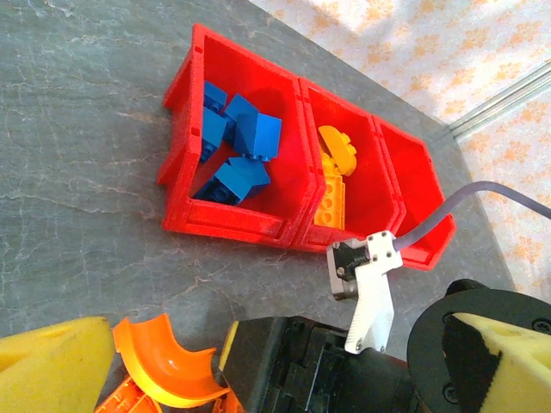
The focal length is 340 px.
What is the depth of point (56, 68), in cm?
28.9
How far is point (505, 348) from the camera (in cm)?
6.8
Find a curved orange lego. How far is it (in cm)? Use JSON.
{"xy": [173, 374], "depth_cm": 22.3}
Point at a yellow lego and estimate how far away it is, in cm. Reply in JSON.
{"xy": [343, 152], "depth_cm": 39.4}
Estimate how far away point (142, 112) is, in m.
0.322
